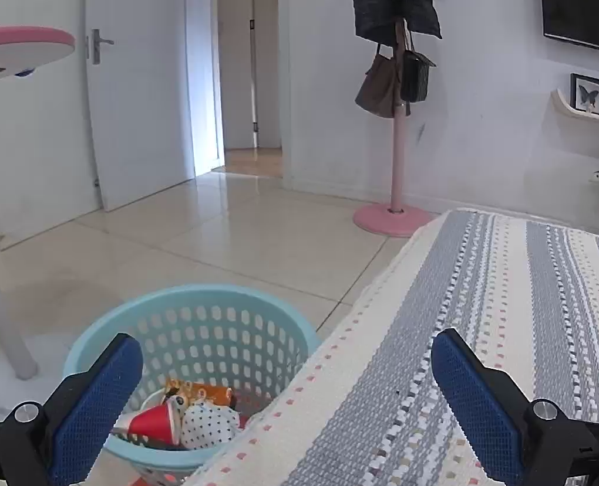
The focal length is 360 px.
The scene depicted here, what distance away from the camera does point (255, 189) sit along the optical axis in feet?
6.960

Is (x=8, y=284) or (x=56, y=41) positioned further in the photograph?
(x=8, y=284)

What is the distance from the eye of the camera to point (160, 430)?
13.52 inches

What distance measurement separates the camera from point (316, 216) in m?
1.690

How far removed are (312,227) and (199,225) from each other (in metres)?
0.514

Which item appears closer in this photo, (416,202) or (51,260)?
(51,260)

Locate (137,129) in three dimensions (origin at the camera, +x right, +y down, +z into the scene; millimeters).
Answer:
(-951, -669, 1911)

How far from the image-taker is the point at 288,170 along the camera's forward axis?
205.2 cm

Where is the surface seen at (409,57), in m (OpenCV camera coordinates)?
(0.441, -0.732, 1.252)

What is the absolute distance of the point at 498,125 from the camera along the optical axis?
1.417 m

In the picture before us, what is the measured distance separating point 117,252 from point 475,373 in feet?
4.833

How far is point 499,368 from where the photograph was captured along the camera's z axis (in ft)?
0.741

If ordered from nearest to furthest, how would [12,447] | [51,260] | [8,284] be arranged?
[12,447], [8,284], [51,260]

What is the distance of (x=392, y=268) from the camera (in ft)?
1.272

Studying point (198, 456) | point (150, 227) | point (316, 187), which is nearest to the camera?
point (198, 456)

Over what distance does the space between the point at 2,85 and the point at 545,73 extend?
2.511 metres

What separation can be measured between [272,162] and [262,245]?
159.5cm

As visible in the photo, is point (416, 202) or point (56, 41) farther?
point (416, 202)

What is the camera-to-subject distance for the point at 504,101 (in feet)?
4.467

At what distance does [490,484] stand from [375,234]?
1.360m

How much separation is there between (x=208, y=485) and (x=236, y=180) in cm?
226.9

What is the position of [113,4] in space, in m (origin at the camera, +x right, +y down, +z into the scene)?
(-1.024, -1.321, 1.483)

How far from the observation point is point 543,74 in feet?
3.989
